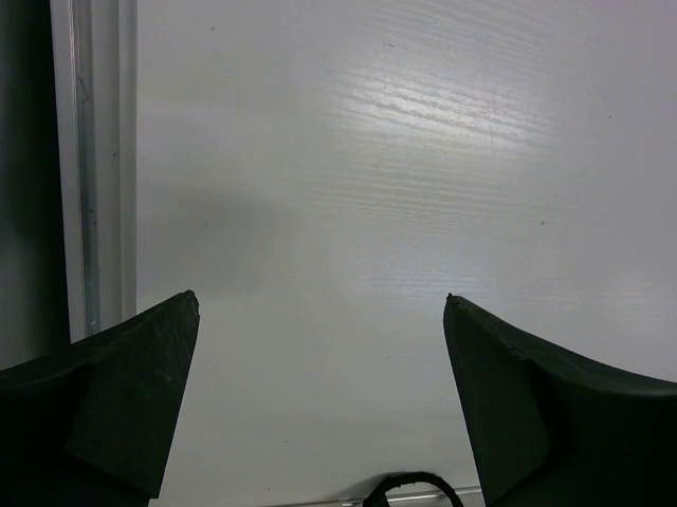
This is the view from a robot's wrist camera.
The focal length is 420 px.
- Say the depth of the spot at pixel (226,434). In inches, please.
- 11.5 in.
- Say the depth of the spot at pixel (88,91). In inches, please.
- 8.4 in.
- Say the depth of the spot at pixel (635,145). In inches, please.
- 11.3 in.
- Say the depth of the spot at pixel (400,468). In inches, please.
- 13.7 in.
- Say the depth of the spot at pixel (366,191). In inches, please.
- 9.9 in.
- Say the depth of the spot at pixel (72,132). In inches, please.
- 8.8 in.
